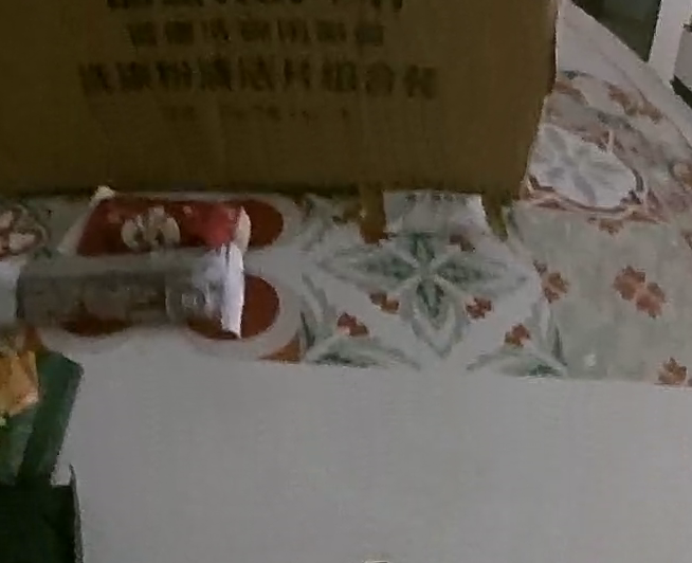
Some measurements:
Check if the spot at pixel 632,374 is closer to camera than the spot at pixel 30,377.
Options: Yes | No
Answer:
No
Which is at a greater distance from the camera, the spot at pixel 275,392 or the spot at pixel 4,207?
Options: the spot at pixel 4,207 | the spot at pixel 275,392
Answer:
the spot at pixel 4,207
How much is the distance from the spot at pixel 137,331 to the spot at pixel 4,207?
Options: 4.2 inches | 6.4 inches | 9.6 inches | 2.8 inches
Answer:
4.2 inches
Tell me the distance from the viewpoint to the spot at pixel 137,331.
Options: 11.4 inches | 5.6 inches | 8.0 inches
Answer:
8.0 inches
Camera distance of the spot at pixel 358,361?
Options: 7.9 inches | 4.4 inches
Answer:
7.9 inches
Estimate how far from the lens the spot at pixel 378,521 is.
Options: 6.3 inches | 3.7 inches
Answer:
6.3 inches
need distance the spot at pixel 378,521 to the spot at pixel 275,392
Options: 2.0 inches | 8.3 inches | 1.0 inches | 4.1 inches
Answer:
2.0 inches
